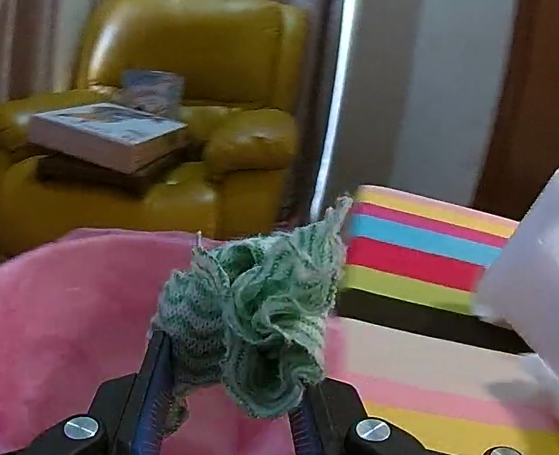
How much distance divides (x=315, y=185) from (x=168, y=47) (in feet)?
2.830

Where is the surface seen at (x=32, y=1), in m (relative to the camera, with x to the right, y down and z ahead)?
(-0.796, -0.762, 1.163)

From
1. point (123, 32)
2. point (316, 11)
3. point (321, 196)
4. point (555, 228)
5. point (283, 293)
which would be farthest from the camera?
point (321, 196)

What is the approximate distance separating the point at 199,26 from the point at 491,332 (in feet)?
4.676

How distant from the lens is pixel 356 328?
1.099 ft

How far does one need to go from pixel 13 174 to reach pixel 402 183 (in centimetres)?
125.3

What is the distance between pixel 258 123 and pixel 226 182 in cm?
20.0

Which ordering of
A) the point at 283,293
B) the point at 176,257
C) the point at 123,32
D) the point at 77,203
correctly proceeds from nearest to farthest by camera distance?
1. the point at 283,293
2. the point at 176,257
3. the point at 77,203
4. the point at 123,32

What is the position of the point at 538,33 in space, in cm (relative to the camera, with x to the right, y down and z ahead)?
(52.7, -38.2, 71.2)

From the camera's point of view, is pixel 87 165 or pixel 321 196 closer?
pixel 87 165

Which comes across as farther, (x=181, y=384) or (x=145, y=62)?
(x=145, y=62)

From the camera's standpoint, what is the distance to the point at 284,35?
151.6 cm

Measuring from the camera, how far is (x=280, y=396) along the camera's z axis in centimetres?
9.2

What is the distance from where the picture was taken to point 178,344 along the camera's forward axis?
0.107m

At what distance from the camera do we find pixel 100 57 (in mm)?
1477

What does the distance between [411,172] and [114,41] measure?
1167mm

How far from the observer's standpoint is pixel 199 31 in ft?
4.718

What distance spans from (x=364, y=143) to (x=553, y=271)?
160.0 cm

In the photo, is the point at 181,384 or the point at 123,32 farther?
the point at 123,32

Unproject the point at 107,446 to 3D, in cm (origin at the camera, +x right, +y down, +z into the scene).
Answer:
(-3.2, 4.2, 7.3)

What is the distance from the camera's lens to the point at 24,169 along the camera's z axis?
98.4cm

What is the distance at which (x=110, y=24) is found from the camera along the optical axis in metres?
1.459

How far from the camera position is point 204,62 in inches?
57.58
